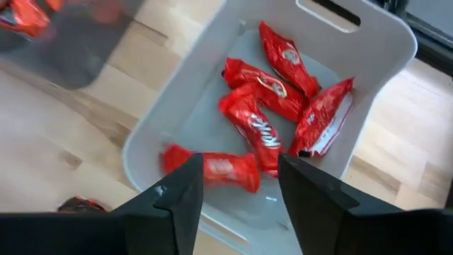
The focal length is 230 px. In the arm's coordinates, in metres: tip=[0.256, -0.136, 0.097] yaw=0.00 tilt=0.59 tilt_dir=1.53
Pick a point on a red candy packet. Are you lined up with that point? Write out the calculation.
Red candy packet: at (230, 169)
Spot straight below the gripper: (235, 170)
Gap right in the image ≈ -0.004 m
Gap up in the image ≈ 0.001 m
Image right, in the arm's axes = (cos(yaw), sin(yaw)) = (cos(0.00), sin(0.00)) = (1.000, 0.000)
Image up, in the arm's axes = (-sin(yaw), cos(yaw)) = (0.000, 1.000)
Move = gap right × image right + gap up × image up = -0.004 × (1.000, 0.000) + 0.001 × (0.000, 1.000) = (-0.004, 0.001) m
Goal = tip + move = (0.256, -0.136) + (-0.004, 0.001) = (0.252, -0.135) m
Length of the move = √((-0.004)² + 0.001²) = 0.004 m
Lined up (within 0.02 m)? 0.004 < 0.02, so yes
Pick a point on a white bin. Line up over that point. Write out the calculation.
White bin: at (367, 54)
Spot straight below the gripper: (235, 170)
Gap right in the image ≈ 0.111 m
Gap up in the image ≈ 0.097 m
Image right, in the arm's axes = (cos(yaw), sin(yaw)) = (cos(0.00), sin(0.00)) = (1.000, 0.000)
Image up, in the arm's axes = (-sin(yaw), cos(yaw)) = (0.000, 1.000)
Move = gap right × image right + gap up × image up = 0.111 × (1.000, 0.000) + 0.097 × (0.000, 1.000) = (0.111, 0.097) m
Goal = tip + move = (0.256, -0.136) + (0.111, 0.097) = (0.367, -0.039) m
Length of the move = √(0.111² + 0.097²) = 0.147 m
Already lined up (within 0.02 m)? 0.147 ≥ 0.02, so no
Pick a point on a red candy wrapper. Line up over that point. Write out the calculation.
Red candy wrapper: at (282, 53)
Spot straight below the gripper: (235, 170)
Gap right in the image ≈ 0.045 m
Gap up in the image ≈ 0.109 m
Image right, in the arm's axes = (cos(yaw), sin(yaw)) = (cos(0.00), sin(0.00)) = (1.000, 0.000)
Image up, in the arm's axes = (-sin(yaw), cos(yaw)) = (0.000, 1.000)
Move = gap right × image right + gap up × image up = 0.045 × (1.000, 0.000) + 0.109 × (0.000, 1.000) = (0.045, 0.109) m
Goal = tip + move = (0.256, -0.136) + (0.045, 0.109) = (0.301, -0.027) m
Length of the move = √(0.045² + 0.109²) = 0.118 m
Already lined up (within 0.02 m)? 0.118 ≥ 0.02, so no
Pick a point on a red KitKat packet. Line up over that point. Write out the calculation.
Red KitKat packet: at (276, 94)
Spot straight below the gripper: (235, 170)
Gap right in the image ≈ 0.038 m
Gap up in the image ≈ 0.068 m
Image right, in the arm's axes = (cos(yaw), sin(yaw)) = (cos(0.00), sin(0.00)) = (1.000, 0.000)
Image up, in the arm's axes = (-sin(yaw), cos(yaw)) = (0.000, 1.000)
Move = gap right × image right + gap up × image up = 0.038 × (1.000, 0.000) + 0.068 × (0.000, 1.000) = (0.038, 0.068) m
Goal = tip + move = (0.256, -0.136) + (0.038, 0.068) = (0.294, -0.068) m
Length of the move = √(0.038² + 0.068²) = 0.078 m
Already lined up (within 0.02 m)? 0.078 ≥ 0.02, so no
